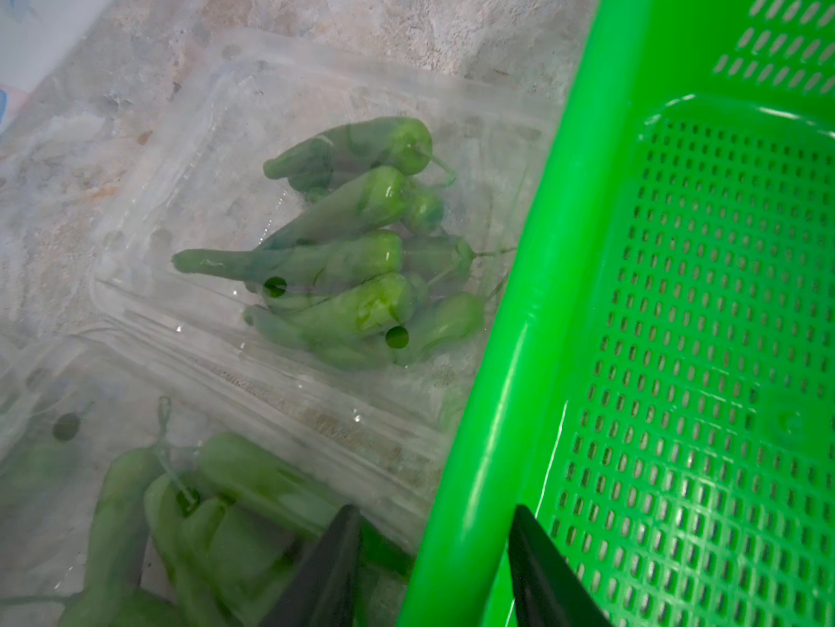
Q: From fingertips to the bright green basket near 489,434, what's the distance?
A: That's about 3.4 cm.
